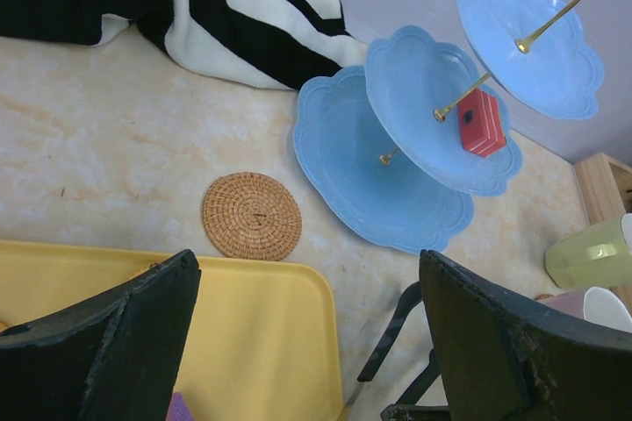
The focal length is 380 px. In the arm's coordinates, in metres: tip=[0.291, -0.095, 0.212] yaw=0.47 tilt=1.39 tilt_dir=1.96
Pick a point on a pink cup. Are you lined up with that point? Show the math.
Pink cup: pixel (592, 304)
Going straight down, the gripper lands at: (204, 339)
Offset right in the picture ≈ 0.372 m
Offset up in the picture ≈ 0.048 m
Picture right, in the arm's axes = (cos(yaw), sin(yaw)) = (cos(0.47), sin(0.47)) = (0.892, 0.453)
Picture up, in the arm's axes = (-sin(yaw), cos(yaw)) = (-0.453, 0.892)
Move = offset right × picture right + offset up × picture up = 0.372 × (0.892, 0.453) + 0.048 × (-0.453, 0.892) = (0.310, 0.211) m
Goal = tip + move = (0.291, -0.095) + (0.310, 0.211) = (0.601, 0.116) m
Distance to move = √(0.310² + 0.211²) = 0.375 m
Lined up (within 0.02 m)? 0.375 ≥ 0.02, so no
